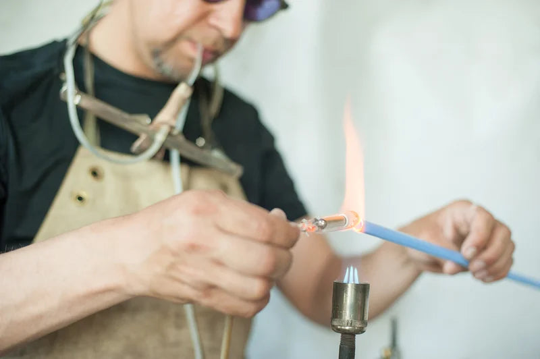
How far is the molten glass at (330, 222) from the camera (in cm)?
33.2
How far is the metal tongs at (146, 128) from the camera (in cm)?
68.5
